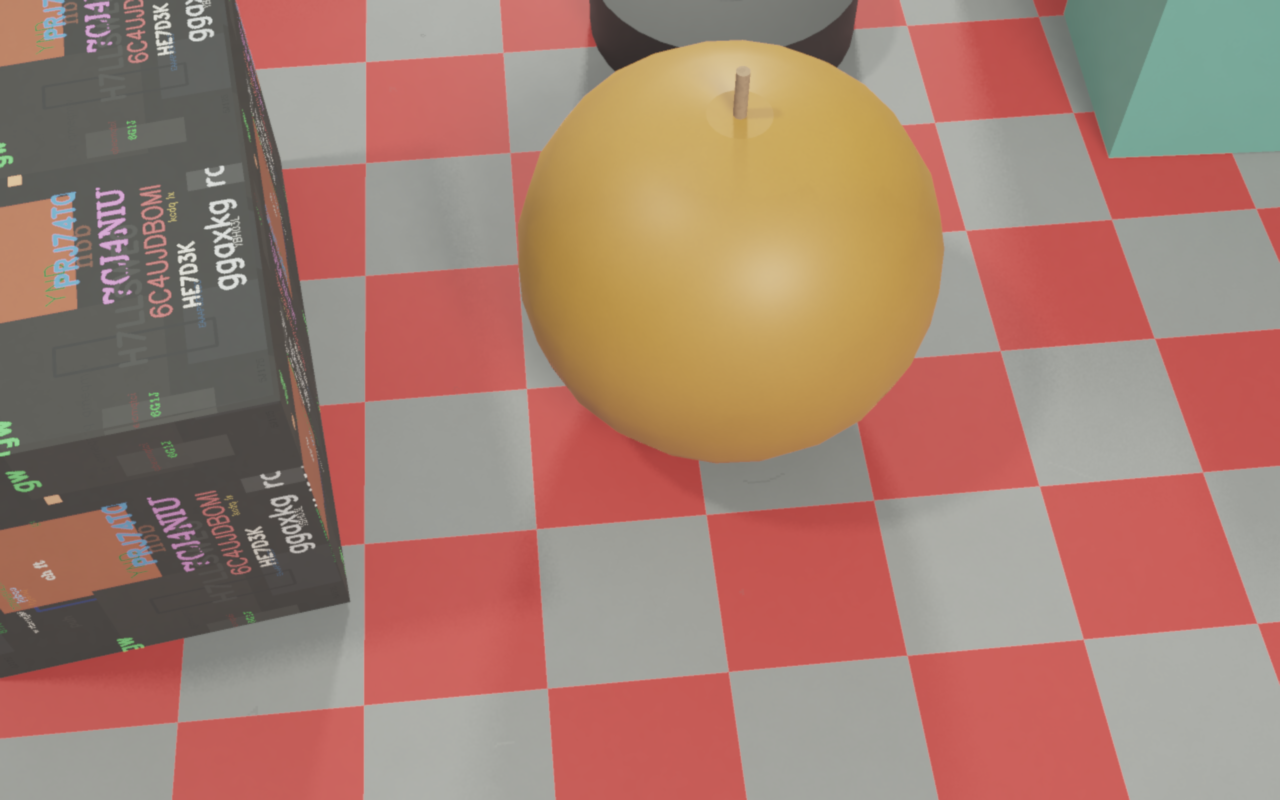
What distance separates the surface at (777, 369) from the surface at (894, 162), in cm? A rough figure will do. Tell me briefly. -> Estimated: 4cm.
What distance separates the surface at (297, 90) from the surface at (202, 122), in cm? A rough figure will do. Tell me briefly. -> Estimated: 11cm.
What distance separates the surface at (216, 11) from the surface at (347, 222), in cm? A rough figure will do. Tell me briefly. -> Estimated: 7cm.
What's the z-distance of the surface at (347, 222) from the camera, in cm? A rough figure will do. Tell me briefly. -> 35cm.
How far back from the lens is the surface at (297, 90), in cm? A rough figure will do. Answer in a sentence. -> I'd say 37cm.
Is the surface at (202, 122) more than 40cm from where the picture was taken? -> No
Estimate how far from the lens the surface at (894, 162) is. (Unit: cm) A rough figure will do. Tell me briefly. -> Close to 27cm.
